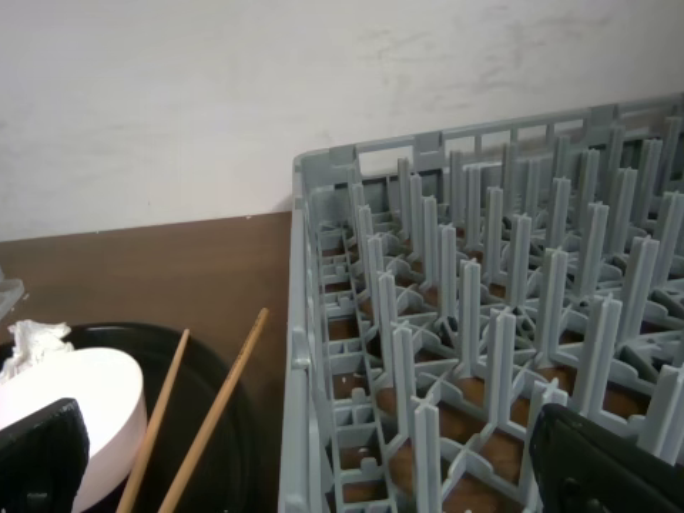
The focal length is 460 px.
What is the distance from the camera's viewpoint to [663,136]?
1.647ft

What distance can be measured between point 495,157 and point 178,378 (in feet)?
1.357

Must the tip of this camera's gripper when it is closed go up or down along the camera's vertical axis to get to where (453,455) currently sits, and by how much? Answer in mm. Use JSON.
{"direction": "down", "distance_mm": 76}

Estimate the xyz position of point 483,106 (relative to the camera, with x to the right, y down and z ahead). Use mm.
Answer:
(169, -181, 570)

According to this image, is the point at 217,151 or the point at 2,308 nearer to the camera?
the point at 2,308

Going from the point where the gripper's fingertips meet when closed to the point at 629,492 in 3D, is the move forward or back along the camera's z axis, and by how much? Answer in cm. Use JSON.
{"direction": "back", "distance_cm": 2.4}

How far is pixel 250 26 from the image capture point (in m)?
0.530

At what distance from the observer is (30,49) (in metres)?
0.544

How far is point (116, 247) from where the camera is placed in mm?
608

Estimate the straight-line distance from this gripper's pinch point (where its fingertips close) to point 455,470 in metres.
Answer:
0.190

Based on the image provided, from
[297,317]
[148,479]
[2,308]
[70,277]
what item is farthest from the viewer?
[70,277]

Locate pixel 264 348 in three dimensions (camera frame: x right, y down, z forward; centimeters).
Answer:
(-6.7, 7.8, 39.0)

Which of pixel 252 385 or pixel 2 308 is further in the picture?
pixel 2 308

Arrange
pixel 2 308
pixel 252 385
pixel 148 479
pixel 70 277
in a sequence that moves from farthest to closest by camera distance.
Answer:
pixel 70 277, pixel 2 308, pixel 252 385, pixel 148 479

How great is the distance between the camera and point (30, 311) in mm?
487

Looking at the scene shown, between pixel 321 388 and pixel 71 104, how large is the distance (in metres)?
0.543

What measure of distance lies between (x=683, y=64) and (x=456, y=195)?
0.291 meters

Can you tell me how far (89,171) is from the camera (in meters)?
0.623

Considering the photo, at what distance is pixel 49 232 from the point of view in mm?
675

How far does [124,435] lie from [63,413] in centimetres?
21.4

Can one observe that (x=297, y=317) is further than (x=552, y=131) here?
No

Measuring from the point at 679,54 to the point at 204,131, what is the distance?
556 millimetres

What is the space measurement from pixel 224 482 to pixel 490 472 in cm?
15.4

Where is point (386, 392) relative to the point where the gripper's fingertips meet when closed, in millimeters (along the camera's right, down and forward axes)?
(38, 56, 217)

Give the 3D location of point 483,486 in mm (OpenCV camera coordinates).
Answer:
(76, 125, 257)

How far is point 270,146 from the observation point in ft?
1.969

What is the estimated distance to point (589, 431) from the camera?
8.1cm
